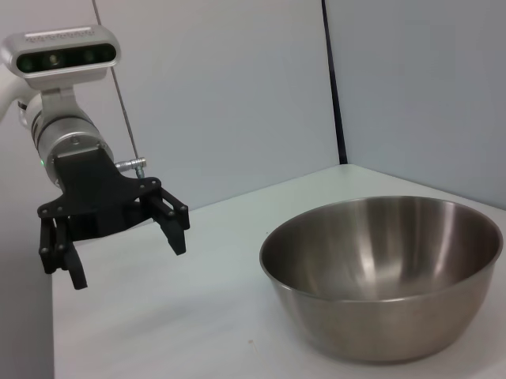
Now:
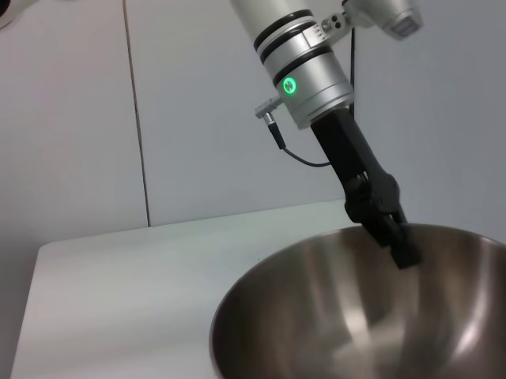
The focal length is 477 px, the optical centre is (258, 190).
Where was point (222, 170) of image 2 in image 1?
[216, 155]
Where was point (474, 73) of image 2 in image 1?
[447, 22]
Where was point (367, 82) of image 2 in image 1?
[343, 47]
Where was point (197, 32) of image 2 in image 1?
[170, 23]
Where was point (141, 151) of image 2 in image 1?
[134, 149]
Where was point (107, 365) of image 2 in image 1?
[145, 353]
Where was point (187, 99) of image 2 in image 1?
[171, 90]
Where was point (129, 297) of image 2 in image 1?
[150, 289]
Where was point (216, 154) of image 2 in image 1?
[208, 140]
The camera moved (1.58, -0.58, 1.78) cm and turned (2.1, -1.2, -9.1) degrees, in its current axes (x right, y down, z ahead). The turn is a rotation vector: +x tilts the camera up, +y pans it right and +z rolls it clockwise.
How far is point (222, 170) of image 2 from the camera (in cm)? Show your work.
Match in image 1: (216, 155)
Lens distortion: small
With the camera's turn undone = (216, 155) rotated by (-2.1, 1.2, 9.1) degrees = (231, 167)
Disparity in x = 231 - 222 = 9 px, too small to triangulate
Estimated depth ≈ 87.7 cm
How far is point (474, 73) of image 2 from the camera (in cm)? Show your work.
Match in image 1: (447, 22)
Lens distortion: small
With the camera's turn undone = (447, 22) rotated by (-2.1, 1.2, 9.1) degrees = (479, 72)
Disparity in x = 479 - 474 = 5 px, too small to triangulate
Estimated depth ≈ 64.4 cm
